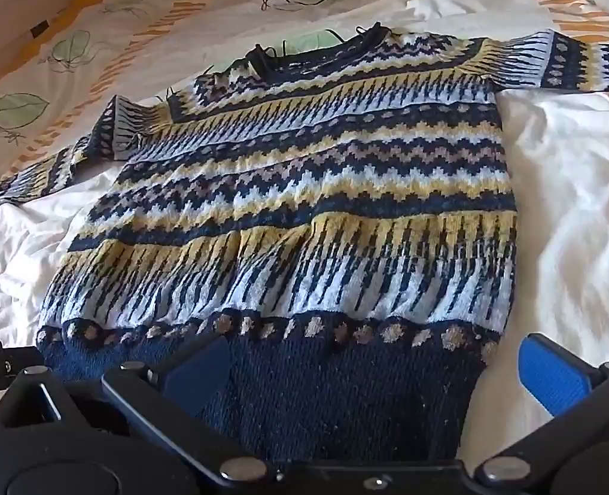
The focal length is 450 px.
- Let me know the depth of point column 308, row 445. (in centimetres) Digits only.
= 18.7
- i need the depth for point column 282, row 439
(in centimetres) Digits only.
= 19.5
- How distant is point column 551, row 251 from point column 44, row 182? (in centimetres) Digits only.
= 58.5
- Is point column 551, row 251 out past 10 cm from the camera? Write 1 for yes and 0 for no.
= 1
